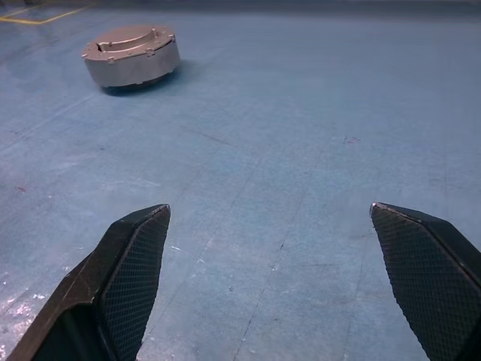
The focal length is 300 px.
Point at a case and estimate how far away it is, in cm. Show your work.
Pixel: (133, 56)
Edges: (86, 65), (176, 47)
Span in pixels = √((176 − 86)² + (65 − 47)²) = 92 px
Real span ≈ 9.0 cm
Depth = focal length × real span / span in pixels = 300 × 9.0 / 92 = 29.3 cm
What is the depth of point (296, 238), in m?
0.155
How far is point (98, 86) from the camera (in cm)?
32.3
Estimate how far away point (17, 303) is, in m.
0.141
